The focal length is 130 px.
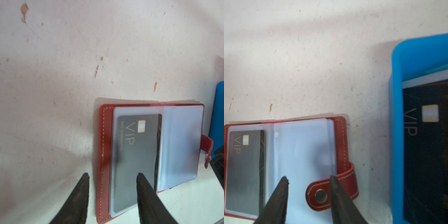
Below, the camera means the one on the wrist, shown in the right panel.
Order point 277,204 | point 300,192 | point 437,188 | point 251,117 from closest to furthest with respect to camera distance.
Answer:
1. point 277,204
2. point 437,188
3. point 300,192
4. point 251,117

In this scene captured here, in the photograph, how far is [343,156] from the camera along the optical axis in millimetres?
123

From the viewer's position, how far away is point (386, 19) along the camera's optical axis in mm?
144

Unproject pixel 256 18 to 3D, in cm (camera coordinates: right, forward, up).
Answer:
(-11.6, 16.4, 13.1)

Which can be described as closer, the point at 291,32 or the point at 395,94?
the point at 395,94

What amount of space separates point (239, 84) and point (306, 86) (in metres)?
0.101

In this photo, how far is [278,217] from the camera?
0.058 m

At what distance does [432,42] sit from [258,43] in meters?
0.187

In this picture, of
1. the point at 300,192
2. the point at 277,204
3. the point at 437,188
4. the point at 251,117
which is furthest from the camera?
the point at 251,117

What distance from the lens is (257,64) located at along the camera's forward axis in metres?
0.153

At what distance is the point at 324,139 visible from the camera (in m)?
0.127

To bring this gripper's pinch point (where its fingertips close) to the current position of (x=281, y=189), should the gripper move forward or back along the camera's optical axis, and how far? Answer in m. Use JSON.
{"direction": "back", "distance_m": 0.019}

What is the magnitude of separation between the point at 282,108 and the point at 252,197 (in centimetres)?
10.0

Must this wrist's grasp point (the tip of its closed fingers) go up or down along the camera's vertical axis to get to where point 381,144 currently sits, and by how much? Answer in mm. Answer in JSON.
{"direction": "up", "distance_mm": 21}

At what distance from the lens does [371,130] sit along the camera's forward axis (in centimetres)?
13.2

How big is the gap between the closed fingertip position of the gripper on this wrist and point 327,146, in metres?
0.040

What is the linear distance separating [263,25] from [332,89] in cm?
13.7

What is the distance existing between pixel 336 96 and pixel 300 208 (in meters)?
0.113

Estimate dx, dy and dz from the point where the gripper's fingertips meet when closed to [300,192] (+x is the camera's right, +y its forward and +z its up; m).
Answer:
(-0.014, 0.032, -0.028)

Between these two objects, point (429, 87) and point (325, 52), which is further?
point (325, 52)

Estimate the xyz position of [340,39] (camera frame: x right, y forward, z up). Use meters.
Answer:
(0.004, 0.146, 0.076)

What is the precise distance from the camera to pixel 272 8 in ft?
0.533

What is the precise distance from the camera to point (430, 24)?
0.458ft

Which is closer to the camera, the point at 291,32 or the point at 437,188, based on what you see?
the point at 437,188

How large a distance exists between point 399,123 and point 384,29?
0.102m

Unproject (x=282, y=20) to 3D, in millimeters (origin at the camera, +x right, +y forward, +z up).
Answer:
(-72, 157, 116)

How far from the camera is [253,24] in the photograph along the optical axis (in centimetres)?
16.3
